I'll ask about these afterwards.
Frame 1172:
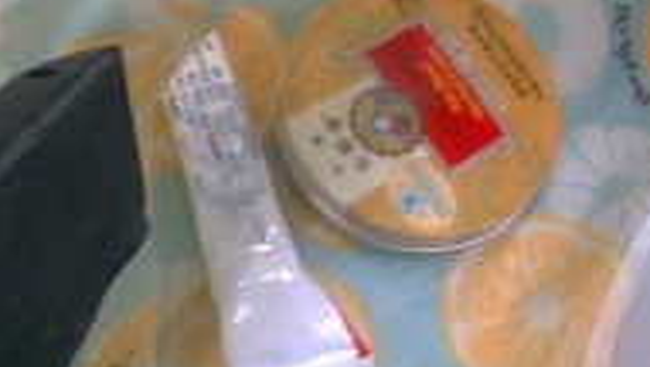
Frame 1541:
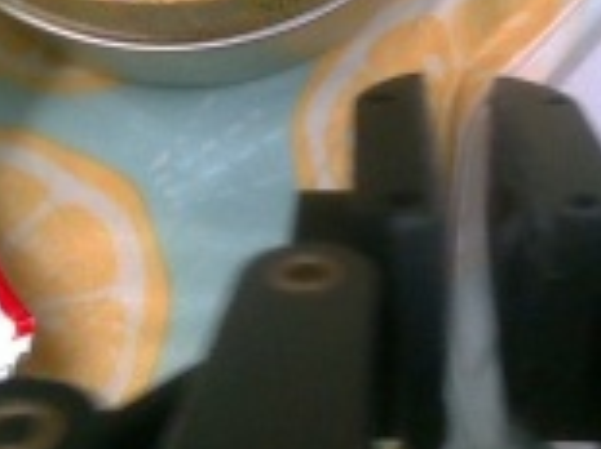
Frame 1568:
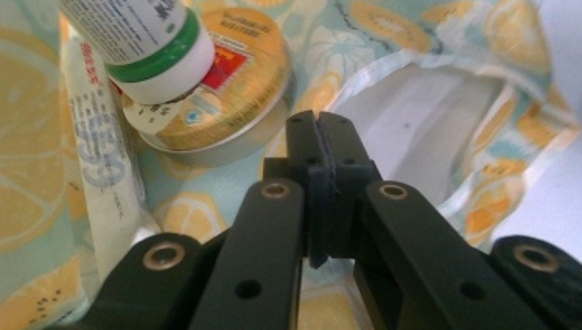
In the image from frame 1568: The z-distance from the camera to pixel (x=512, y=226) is 17.4 centimetres.
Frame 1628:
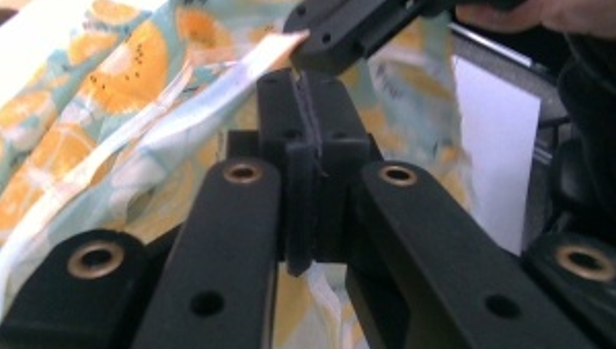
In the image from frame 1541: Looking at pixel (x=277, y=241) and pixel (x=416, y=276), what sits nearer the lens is pixel (x=416, y=276).
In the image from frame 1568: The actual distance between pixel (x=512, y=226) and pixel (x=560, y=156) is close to 6.1 centimetres.
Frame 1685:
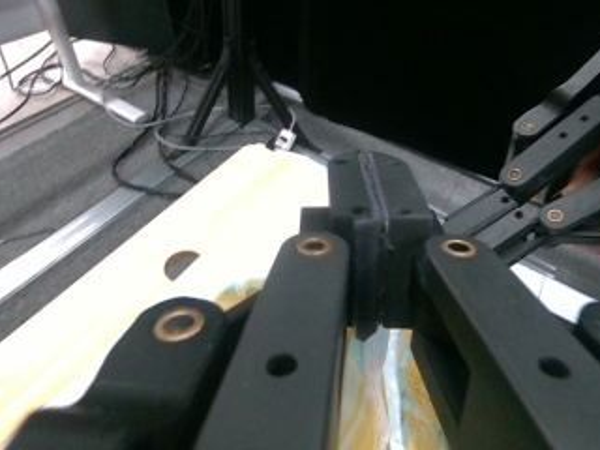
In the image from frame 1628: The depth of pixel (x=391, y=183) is 8.1 centimetres.
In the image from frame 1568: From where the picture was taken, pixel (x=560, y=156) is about 19.6 centimetres away.
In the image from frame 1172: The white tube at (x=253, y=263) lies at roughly 16.7 centimetres from the camera.
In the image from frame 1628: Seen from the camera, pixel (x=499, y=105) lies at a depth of 50.3 centimetres.
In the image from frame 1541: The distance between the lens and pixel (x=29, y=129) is 11.1 centimetres.
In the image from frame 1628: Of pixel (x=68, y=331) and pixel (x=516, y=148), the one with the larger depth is pixel (x=516, y=148).
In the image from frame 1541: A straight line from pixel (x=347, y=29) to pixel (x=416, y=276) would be 5.0 centimetres long.
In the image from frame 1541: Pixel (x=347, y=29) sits 10.7 centimetres from the camera.
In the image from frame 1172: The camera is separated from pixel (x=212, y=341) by 17.5 centimetres.
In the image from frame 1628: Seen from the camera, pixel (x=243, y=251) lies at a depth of 6.3 centimetres.
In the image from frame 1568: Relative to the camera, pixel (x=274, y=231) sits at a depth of 6.7 centimetres.
